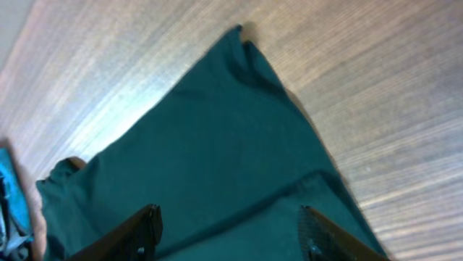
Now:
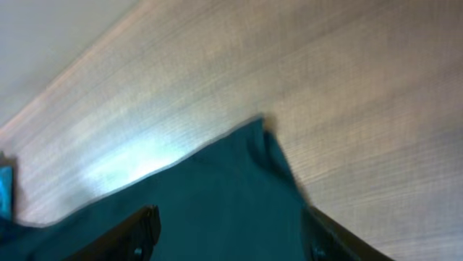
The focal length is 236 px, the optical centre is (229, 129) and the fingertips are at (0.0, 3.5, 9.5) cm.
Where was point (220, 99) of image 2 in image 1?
[189, 23]
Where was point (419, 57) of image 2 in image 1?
out of view
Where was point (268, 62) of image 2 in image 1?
out of view
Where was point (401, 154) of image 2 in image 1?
[401, 37]
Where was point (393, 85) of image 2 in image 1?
out of view
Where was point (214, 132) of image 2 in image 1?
[190, 61]
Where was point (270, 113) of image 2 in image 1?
[247, 24]
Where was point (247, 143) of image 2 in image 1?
[226, 61]
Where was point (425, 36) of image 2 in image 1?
out of view
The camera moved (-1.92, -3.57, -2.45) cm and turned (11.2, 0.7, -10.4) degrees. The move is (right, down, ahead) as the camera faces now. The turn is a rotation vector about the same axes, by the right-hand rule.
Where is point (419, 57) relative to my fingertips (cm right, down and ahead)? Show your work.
Match in image 1: out of view, so can't triangulate
Depth by eye: about 22.3 cm
Right of the camera: about 18.2 cm
Down from the camera: about -6.9 cm
Offset = (right, down, depth) - fingertips = (18.2, -6.9, 22.3) - (0.0, 3.5, 9.5) = (18.2, -10.4, 12.8) cm
Is that point where the fingertips would close? no
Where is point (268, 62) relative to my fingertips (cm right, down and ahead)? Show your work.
Match in image 1: out of view, so can't triangulate
Depth by eye: about 29.2 cm
Right of the camera = (x - centre x) * depth / focal length = (268 - 229) * 29.2 / 236 = 4.8 cm
Down from the camera = (y - centre y) * depth / focal length = (62 - 129) * 29.2 / 236 = -8.3 cm
Offset = (right, down, depth) - fingertips = (4.8, -8.3, 29.2) - (0.0, 3.5, 9.5) = (4.8, -11.8, 19.7) cm
Is that point where the fingertips would close? no
